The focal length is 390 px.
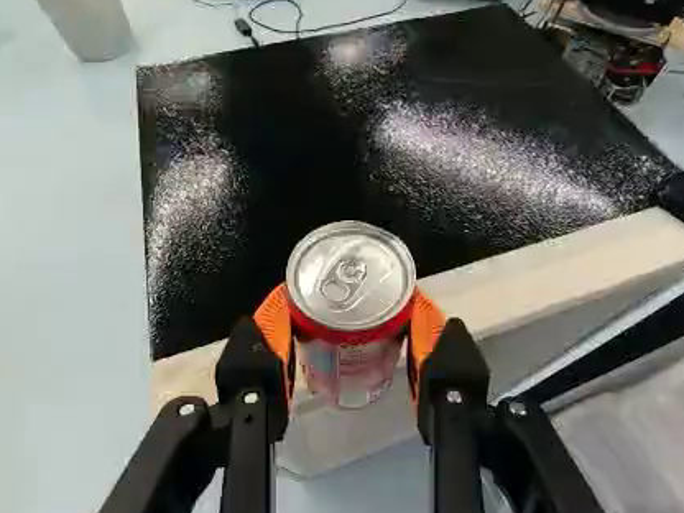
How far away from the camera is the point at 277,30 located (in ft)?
6.356

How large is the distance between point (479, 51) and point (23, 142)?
1.766 meters

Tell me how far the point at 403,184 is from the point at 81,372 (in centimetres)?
109.8

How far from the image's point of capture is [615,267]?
29.3 cm

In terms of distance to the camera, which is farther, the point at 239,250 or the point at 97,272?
the point at 97,272

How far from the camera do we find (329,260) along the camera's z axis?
0.595ft

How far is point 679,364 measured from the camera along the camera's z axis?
1.059 ft

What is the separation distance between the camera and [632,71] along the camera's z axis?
1368mm

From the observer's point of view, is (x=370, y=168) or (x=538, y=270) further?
(x=370, y=168)

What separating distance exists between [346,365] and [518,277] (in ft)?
0.559

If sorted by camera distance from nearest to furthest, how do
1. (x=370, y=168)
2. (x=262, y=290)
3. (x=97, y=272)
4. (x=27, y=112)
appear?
(x=262, y=290) → (x=370, y=168) → (x=97, y=272) → (x=27, y=112)

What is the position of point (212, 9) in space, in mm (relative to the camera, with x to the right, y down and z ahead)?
(-683, -1316, 2047)

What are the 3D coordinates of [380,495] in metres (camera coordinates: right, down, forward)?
(0.090, 0.541, 0.919)

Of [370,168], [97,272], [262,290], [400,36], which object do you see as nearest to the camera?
[262,290]

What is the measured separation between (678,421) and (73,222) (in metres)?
1.564

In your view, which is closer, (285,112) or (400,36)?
(285,112)

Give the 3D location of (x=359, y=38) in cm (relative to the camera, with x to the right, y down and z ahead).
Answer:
(2.1, -25.8, 45.3)

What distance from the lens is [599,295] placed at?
29.0 cm

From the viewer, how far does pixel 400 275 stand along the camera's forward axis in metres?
0.174

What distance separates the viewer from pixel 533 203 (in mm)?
327

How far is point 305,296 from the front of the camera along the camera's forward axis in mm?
171

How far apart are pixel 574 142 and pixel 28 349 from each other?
1347 mm

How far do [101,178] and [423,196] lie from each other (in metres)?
1.451
